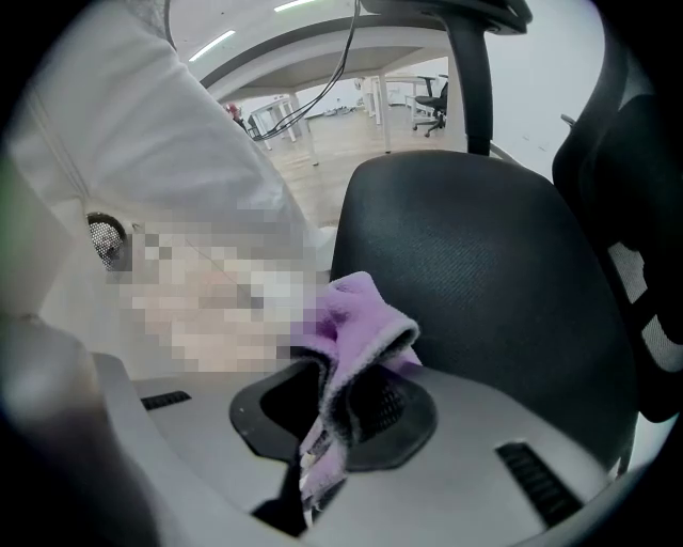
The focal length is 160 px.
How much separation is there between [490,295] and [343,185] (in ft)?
3.835

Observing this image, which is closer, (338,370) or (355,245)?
(338,370)

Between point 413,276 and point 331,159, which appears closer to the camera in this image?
point 413,276

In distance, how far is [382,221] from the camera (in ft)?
0.562

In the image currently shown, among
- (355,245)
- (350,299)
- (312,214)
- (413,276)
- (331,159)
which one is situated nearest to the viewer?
(350,299)

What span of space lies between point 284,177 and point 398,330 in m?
1.711

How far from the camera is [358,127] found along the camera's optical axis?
1.939m

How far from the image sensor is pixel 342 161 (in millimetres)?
1315

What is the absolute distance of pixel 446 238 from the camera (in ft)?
0.467

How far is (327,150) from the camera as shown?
158.1 centimetres

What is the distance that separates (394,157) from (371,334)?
0.266 m

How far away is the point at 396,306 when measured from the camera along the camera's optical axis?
0.412 ft

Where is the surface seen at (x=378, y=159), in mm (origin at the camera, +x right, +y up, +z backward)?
(59, 182, -231)

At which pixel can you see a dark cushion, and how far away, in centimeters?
(470, 267), 12.3 centimeters

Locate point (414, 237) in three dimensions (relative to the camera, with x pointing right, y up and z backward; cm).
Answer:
(7.2, 3.3, -15.1)

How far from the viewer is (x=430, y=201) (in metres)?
0.167

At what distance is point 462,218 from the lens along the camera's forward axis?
0.148 meters

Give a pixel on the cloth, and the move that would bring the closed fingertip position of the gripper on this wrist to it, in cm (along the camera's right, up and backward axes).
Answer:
(358, 319), offset (1.7, 2.3, 1.0)

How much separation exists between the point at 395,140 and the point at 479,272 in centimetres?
200.3
